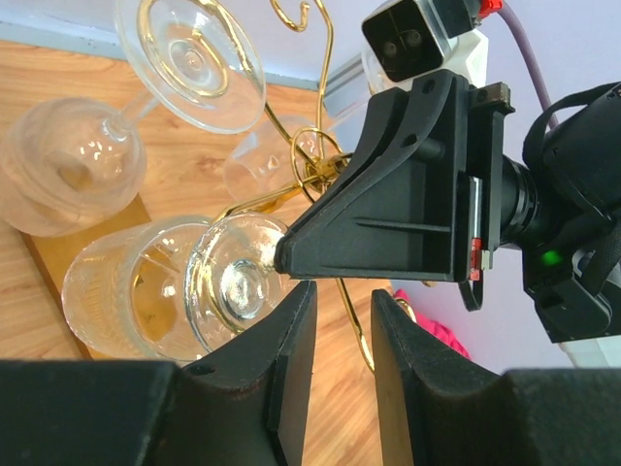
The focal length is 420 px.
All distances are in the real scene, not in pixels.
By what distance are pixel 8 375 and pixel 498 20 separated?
0.88 m

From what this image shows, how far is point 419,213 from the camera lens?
0.20m

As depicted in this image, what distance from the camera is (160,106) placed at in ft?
1.94

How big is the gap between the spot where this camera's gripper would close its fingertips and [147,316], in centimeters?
7.5

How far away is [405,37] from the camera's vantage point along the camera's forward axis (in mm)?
229

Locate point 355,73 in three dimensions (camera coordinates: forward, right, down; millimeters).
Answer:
(909, 100, -347)

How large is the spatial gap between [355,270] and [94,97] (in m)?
0.48

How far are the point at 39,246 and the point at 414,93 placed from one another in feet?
1.25

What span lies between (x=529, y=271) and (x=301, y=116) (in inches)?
24.68

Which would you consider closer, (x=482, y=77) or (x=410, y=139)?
(x=410, y=139)

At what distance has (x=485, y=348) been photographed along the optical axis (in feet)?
2.80

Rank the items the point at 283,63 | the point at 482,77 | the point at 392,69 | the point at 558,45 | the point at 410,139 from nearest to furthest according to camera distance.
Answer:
the point at 410,139 < the point at 482,77 < the point at 392,69 < the point at 558,45 < the point at 283,63

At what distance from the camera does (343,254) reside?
17.1 centimetres

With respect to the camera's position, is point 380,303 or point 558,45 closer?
point 380,303

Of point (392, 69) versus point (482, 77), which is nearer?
point (482, 77)

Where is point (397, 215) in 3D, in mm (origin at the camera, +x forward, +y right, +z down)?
(189, 40, -8)

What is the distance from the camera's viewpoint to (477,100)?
0.644 feet

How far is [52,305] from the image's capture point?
1.376 ft

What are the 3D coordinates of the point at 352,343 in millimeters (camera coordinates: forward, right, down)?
(731, 75, 194)

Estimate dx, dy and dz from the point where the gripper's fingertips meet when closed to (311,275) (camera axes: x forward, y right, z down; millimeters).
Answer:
(14, -10, -4)

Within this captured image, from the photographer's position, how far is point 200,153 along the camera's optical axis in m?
0.61

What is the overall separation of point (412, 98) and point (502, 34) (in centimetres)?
67.2

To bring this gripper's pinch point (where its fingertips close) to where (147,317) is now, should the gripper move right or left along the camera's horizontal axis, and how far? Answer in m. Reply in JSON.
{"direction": "left", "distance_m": 0.073}

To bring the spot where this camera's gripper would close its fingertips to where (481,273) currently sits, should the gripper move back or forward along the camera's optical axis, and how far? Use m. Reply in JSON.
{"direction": "forward", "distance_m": 0.052}

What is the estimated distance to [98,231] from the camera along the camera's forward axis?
45.3cm

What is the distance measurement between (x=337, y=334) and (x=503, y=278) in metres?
0.36

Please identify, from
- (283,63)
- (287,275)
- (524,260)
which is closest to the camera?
(287,275)
